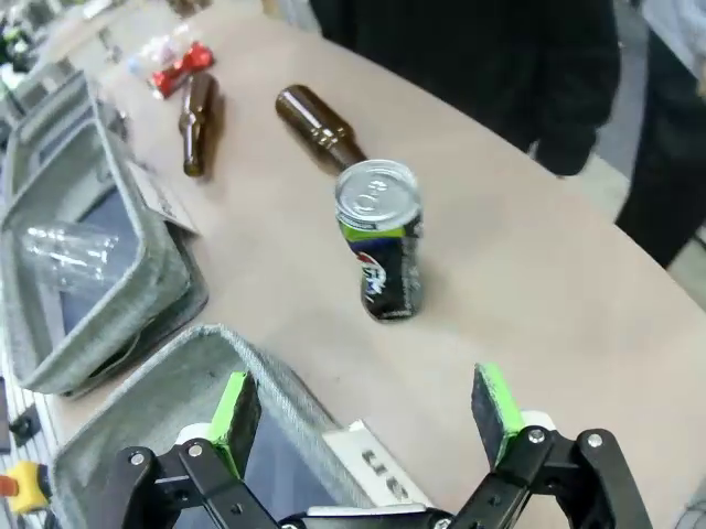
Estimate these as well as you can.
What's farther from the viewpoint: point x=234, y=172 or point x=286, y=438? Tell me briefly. Point x=234, y=172 lies farther out.
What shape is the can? A cylinder
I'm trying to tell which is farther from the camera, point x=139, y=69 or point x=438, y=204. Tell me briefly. Point x=139, y=69 is more distant.
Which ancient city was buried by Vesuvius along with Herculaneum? Pompeii
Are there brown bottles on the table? Yes, there are two brown bottles on the table.
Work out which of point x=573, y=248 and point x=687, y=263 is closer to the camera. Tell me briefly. Closer: point x=573, y=248
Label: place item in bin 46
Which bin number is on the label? Bin 46
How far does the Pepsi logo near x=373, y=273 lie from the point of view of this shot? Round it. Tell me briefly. It's 0.29 m away.
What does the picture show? A robot gripper faces a table with a dark soda can, two brown bottles and some grey fabric bins, with people standing nearby.
